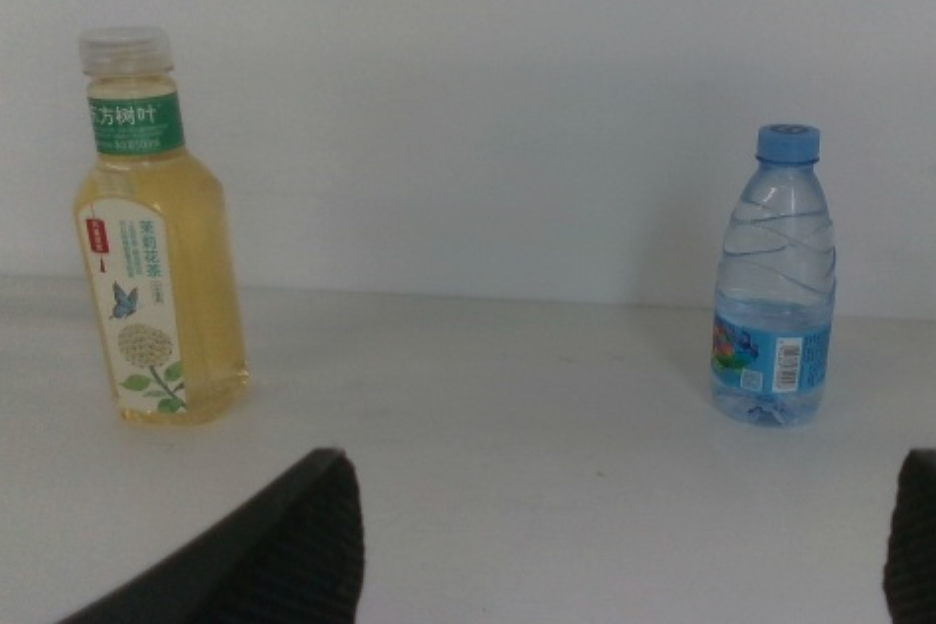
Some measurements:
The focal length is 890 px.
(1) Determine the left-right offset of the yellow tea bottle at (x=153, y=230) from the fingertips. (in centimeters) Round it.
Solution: Probably 22 centimeters left.
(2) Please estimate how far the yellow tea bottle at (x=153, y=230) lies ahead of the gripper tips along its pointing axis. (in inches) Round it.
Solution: Around 13 inches forward.
